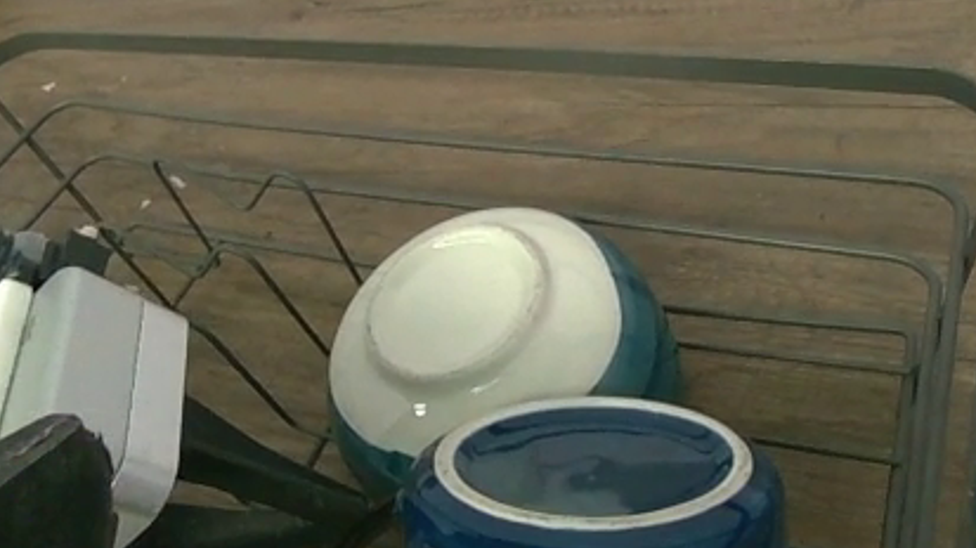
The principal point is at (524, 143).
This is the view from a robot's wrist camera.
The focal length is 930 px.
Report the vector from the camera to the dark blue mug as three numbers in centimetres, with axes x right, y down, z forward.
1.3, 7.5, 17.4

